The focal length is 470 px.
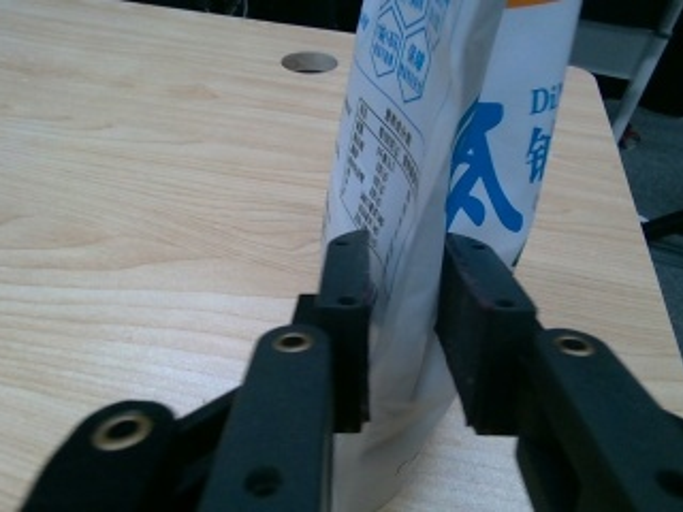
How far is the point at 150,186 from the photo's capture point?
0.888 feet

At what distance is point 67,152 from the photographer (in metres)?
0.29

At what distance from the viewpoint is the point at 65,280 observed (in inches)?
8.58

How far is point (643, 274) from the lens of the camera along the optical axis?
8.94 inches

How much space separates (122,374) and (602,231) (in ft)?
0.81

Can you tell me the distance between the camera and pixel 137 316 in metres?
0.20

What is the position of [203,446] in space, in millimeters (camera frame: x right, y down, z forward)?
(-19, 27, 65)

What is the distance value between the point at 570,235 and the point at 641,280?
1.63 inches

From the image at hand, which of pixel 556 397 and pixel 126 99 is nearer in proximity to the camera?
pixel 556 397

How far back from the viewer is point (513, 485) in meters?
0.15

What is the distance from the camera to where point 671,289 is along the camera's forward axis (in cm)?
104.3

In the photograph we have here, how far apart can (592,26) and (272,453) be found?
1.65m

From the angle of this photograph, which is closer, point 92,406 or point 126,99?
point 92,406

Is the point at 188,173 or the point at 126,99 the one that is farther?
the point at 126,99

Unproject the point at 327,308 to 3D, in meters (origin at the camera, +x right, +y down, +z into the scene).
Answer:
(-0.002, 0.008, 0.075)

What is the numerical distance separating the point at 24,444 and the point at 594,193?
0.999 ft

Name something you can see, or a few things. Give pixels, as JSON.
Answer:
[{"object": "pouch", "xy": [427, 129]}]

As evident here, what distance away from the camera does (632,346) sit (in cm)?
19.5
